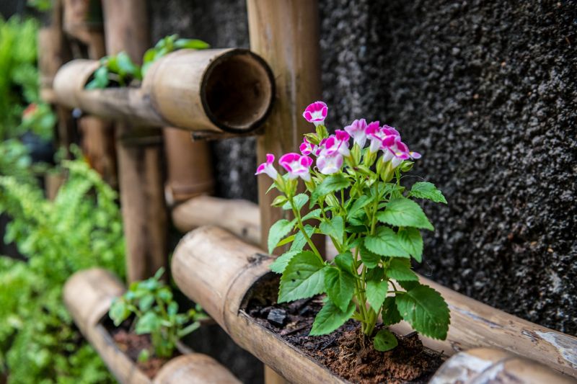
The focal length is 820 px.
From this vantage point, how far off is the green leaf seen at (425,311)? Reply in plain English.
The camera is 65.5 cm from the green leaf seen at (425,311).

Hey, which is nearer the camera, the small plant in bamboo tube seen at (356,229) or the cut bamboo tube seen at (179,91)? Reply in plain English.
The small plant in bamboo tube is nearer the lens.

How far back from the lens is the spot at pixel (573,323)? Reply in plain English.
Roughly 80.1 cm from the viewpoint.

